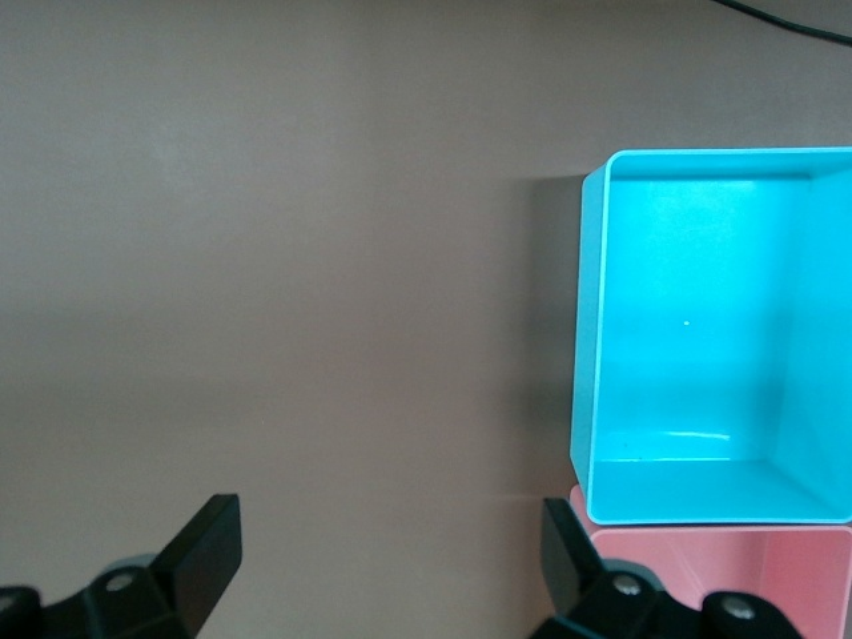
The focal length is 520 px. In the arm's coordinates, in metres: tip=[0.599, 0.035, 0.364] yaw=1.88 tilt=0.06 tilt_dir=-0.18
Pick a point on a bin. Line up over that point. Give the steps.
Bin: pixel (587, 333)
Where the gripper would land: (425, 320)
Error right in the image: about 0.148 m
Error up in the image: about -0.005 m
Image right, in the arm's axes = (cos(yaw), sin(yaw)) = (cos(1.88), sin(1.88)) = (-0.304, 0.953)
Image up, in the arm's axes = (-sin(yaw), cos(yaw)) = (-0.953, -0.304)
Move = error right * image right + error up * image up = 0.148 * (-0.304, 0.953) + (-0.005) * (-0.953, -0.304) = (-0.040, 0.143) m
New position = tip + move = (0.599, 0.035) + (-0.040, 0.143) = (0.559, 0.178) m
Length of the move = sqrt((-0.040)^2 + 0.143^2) = 0.148 m
Lined up before moving (within 0.02 m)? 0.148 >= 0.02, so no
